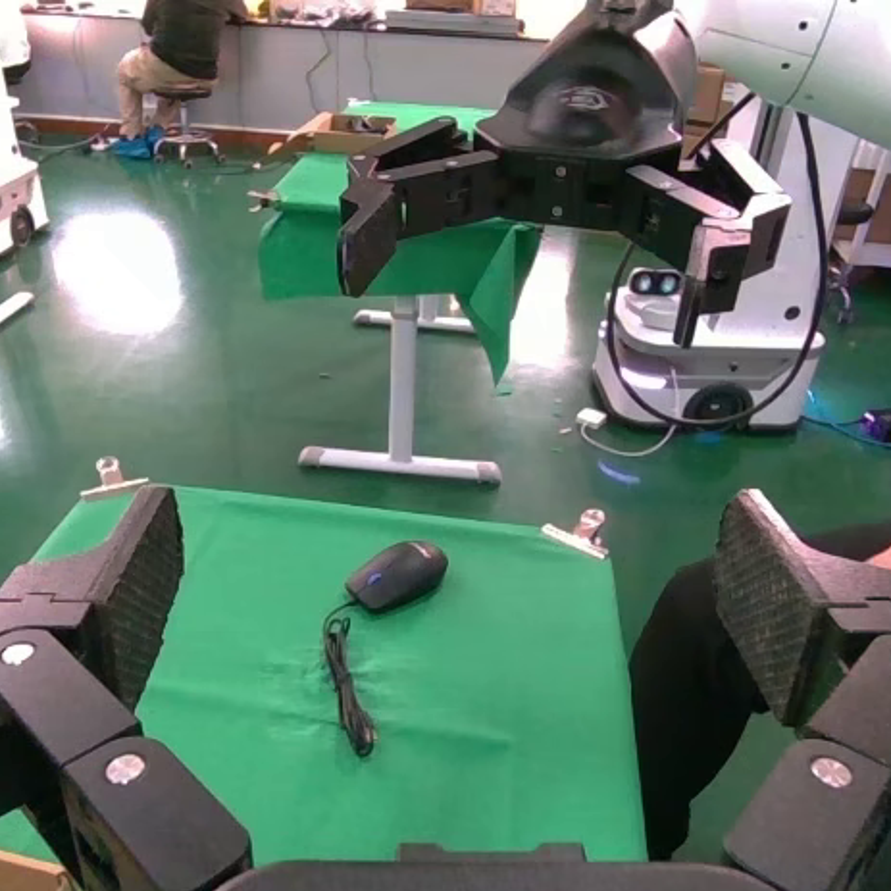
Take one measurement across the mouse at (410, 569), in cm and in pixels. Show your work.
True span ≈ 10.1 cm
Endpoints: (353, 598), (443, 553)
Apparent span = √((443 − 353)² + (598 − 553)²) = 101 px
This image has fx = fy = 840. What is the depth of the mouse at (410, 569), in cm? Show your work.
Distance = focal length × true span ÷ apparent span = 840 × 10.1 ÷ 101 = 84.0 cm
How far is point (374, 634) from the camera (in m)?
0.790
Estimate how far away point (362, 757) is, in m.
0.677
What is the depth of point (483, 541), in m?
0.913
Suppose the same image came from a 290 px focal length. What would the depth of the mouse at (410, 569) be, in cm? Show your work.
Distance = focal length × true span ÷ apparent span = 290 × 10.1 ÷ 101 = 29.0 cm
